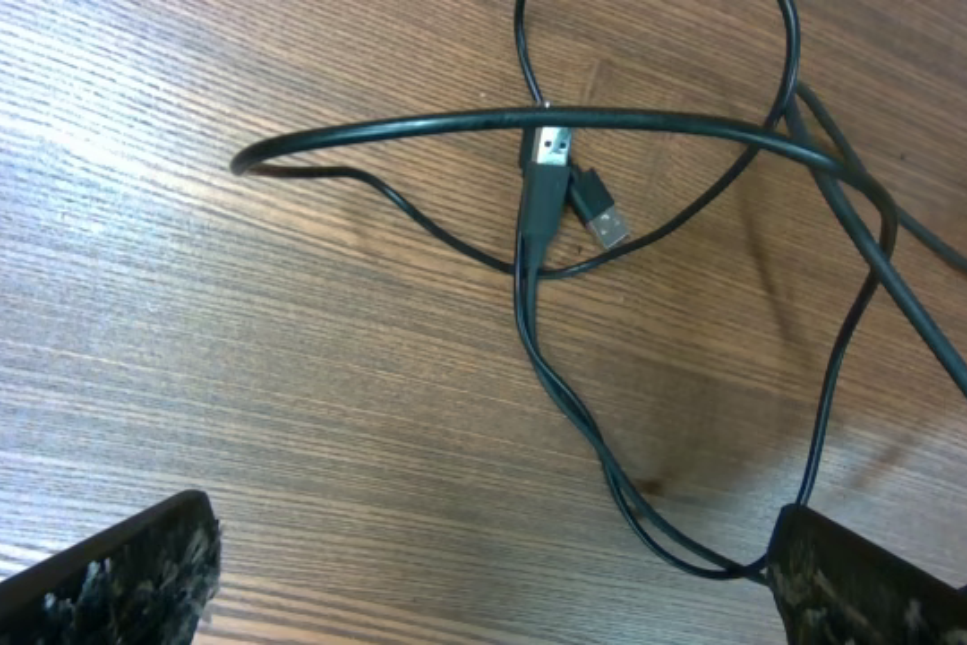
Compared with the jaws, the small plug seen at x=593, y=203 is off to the right.
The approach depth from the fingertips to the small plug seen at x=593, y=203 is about 14.0 cm.
